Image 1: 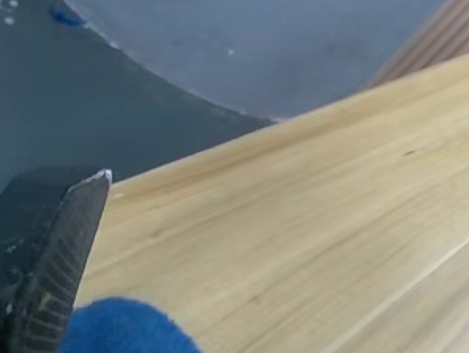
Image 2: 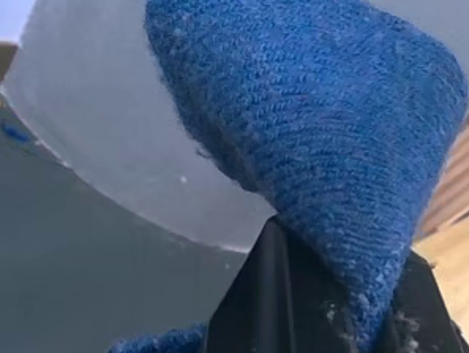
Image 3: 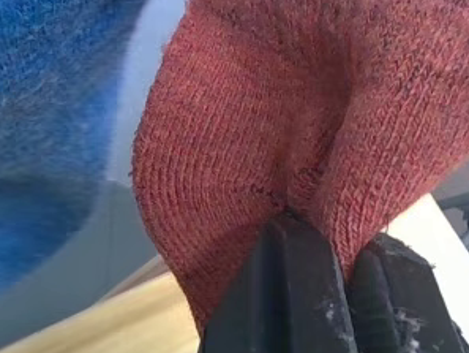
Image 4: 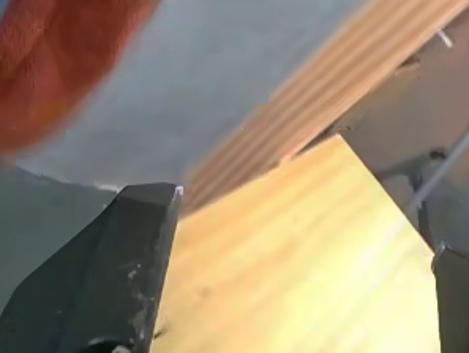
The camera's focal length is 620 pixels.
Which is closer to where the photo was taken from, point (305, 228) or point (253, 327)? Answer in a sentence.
Between point (305, 228) and point (253, 327), the lens is nearest to point (253, 327).

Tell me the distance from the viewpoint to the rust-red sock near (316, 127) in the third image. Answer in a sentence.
Along the camera's viewing axis, the rust-red sock near (316, 127) in the third image is 10 centimetres out.

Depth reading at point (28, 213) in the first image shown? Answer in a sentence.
Point (28, 213) in the first image shown has a depth from the camera of 7 centimetres.

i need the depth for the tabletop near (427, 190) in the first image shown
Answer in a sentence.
The range from the camera to the tabletop near (427, 190) in the first image shown is 35 centimetres.

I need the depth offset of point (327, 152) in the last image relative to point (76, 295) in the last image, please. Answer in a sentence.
Seen from the camera, point (327, 152) in the last image lies further off than point (76, 295) in the last image by about 48 centimetres.

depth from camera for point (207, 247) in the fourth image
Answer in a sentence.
Seen from the camera, point (207, 247) in the fourth image lies at a depth of 40 centimetres.

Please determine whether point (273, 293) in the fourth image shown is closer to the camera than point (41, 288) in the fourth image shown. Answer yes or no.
No.

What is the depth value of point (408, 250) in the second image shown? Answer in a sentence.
Point (408, 250) in the second image shown has a depth from the camera of 7 centimetres.

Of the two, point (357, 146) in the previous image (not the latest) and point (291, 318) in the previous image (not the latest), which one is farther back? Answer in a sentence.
Measured from the camera, the farther of point (357, 146) in the previous image (not the latest) and point (291, 318) in the previous image (not the latest) is point (357, 146) in the previous image (not the latest).

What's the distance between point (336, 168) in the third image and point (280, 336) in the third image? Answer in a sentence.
A straight line from point (336, 168) in the third image to point (280, 336) in the third image would be 3 centimetres long.

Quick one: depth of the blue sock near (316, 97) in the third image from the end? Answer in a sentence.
From where the picture was taken, the blue sock near (316, 97) in the third image from the end is about 8 centimetres away.

